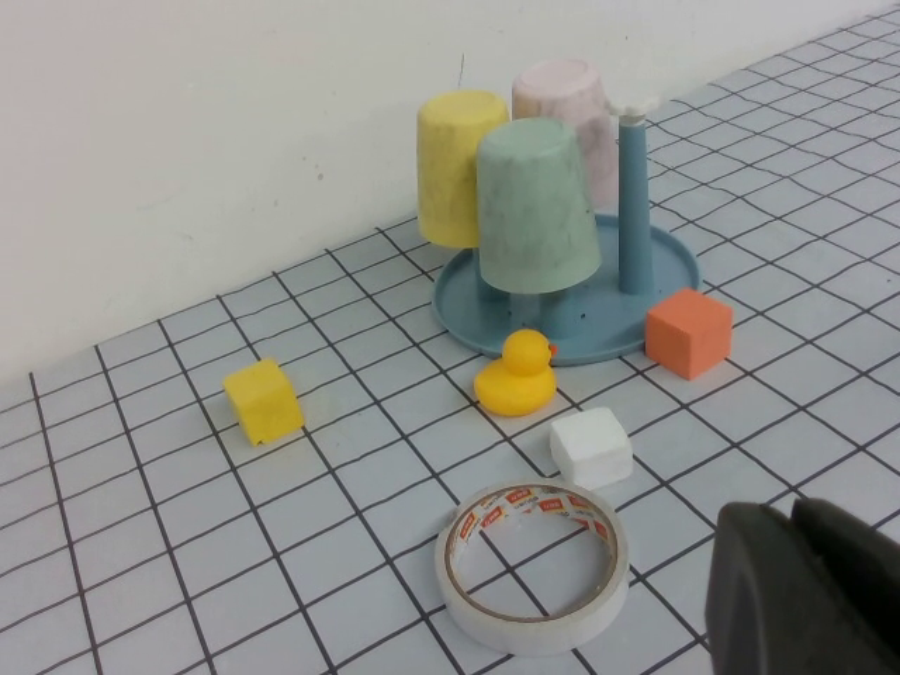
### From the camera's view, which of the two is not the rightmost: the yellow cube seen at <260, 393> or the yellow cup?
The yellow cube

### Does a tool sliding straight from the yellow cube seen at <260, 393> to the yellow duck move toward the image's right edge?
Yes

